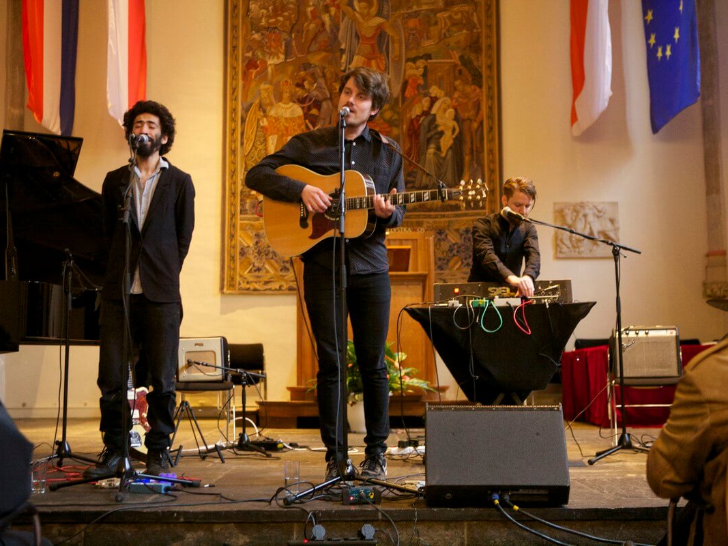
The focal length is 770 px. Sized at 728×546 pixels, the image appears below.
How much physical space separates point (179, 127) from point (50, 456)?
5629mm

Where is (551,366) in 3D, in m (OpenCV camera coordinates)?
(1.09, 0.54, 4.46)

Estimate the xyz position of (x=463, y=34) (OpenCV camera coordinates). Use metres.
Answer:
(1.23, -2.95, 9.49)

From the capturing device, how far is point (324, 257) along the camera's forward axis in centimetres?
373

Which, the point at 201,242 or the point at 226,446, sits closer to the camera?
the point at 226,446

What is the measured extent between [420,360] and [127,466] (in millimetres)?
5318

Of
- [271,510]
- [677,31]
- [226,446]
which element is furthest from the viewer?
[677,31]

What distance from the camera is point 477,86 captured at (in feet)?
31.0

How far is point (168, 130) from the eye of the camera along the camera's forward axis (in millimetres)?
4212

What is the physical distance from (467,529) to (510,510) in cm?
19

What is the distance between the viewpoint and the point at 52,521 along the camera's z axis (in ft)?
10.2

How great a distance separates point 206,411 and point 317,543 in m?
6.41

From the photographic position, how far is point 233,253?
944 cm

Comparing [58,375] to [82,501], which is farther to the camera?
[58,375]

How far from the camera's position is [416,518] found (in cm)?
313

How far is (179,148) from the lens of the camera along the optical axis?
9.59 m

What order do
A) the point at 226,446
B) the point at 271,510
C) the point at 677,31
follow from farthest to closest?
1. the point at 677,31
2. the point at 226,446
3. the point at 271,510

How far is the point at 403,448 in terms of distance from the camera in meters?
5.48

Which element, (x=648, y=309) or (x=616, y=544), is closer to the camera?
(x=616, y=544)

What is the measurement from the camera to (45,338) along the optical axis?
5.00 m

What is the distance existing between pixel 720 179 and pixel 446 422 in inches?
284

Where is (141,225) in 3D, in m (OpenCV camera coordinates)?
(-1.14, -0.24, 3.92)

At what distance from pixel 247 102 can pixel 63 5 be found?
250cm
